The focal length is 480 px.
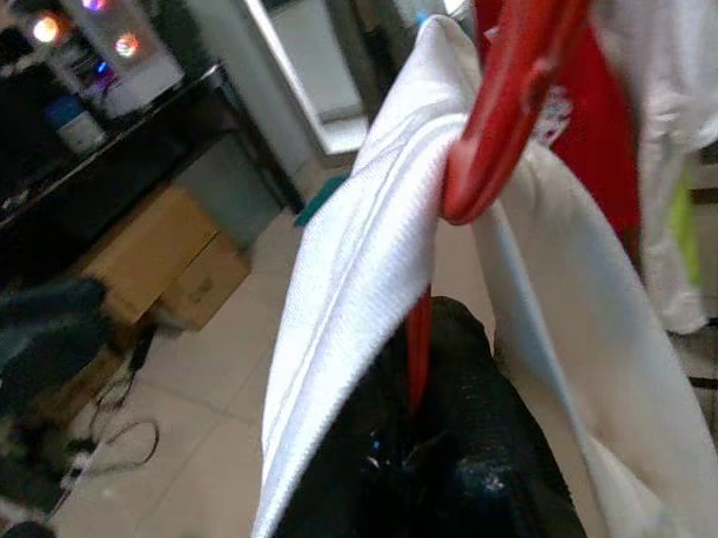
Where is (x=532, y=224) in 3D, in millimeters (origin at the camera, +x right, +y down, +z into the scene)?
(30, -8, 82)

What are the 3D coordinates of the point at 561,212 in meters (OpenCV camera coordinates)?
(0.036, -0.010, 0.084)

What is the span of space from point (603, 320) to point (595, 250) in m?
0.016

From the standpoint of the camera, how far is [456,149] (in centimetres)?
6.0

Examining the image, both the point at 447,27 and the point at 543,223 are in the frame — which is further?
the point at 447,27

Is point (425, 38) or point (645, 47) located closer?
point (425, 38)

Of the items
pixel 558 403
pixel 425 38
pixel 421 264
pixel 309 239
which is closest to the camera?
pixel 421 264

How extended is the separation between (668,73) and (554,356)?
1.811 feet

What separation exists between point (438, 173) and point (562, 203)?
0.034 meters

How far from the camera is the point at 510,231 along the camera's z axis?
7.4cm

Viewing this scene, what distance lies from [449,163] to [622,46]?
58.3cm

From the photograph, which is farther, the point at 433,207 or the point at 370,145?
the point at 370,145

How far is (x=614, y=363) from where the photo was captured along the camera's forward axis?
99 millimetres

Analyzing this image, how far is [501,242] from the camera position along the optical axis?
0.243 ft

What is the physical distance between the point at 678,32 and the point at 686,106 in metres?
0.073

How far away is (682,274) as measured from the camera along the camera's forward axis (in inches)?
25.23

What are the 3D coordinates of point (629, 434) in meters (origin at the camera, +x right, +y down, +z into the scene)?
(0.059, 0.036, 0.102)

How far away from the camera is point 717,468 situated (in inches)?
4.25

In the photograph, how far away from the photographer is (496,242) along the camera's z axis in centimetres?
7.5

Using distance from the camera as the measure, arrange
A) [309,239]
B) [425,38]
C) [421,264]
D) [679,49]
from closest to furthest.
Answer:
1. [421,264]
2. [309,239]
3. [425,38]
4. [679,49]

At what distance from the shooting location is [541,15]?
0.061 meters

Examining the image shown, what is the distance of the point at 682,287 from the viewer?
0.660 meters
